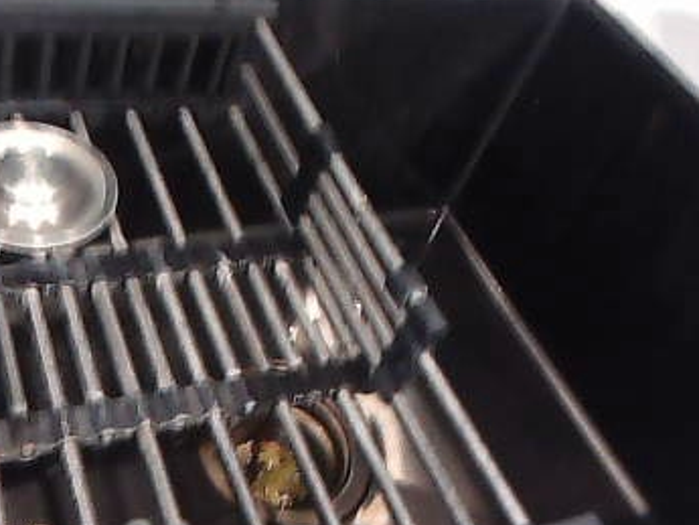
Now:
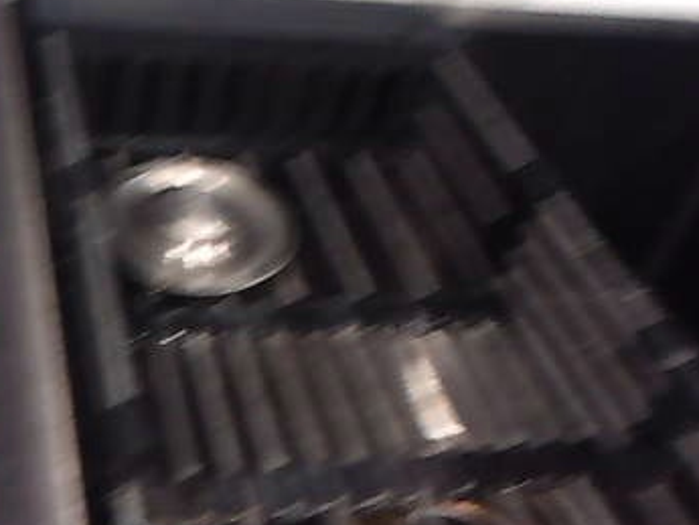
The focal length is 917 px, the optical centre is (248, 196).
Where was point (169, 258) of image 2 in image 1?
[2, 220]
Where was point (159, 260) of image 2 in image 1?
out of view
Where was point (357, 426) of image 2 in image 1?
[164, 360]
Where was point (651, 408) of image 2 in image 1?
[393, 335]
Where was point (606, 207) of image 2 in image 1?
[413, 142]
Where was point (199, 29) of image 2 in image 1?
[26, 7]
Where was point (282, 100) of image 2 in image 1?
[110, 65]
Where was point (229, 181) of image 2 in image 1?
[60, 144]
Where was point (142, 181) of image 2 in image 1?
out of view
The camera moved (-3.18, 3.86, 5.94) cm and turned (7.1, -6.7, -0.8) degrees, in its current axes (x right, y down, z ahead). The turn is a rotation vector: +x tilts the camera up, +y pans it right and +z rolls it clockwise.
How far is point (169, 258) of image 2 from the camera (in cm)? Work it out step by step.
Match in image 1: (2, 220)
Lens distortion: small
With the camera's turn undone = (2, 220) rotated by (-7.1, 6.7, 0.8) degrees = (111, 330)
Shift in y = 330 − 258 = 72 px
Pixels from centre = 330 − 196 = 134 px
Depth = (focal length × move down − pixels from centre × move ahead) ÷ shift = (917 × 3.86 − 134 × 5.94) ÷ 72 = (3539.62 − 795.96) ÷ 72 = 2743.66 ÷ 72 = 38.1 cm
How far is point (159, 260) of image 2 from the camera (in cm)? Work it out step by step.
Match in image 1: out of view, so can't triangulate
Depth by eye ≈ 37.6 cm
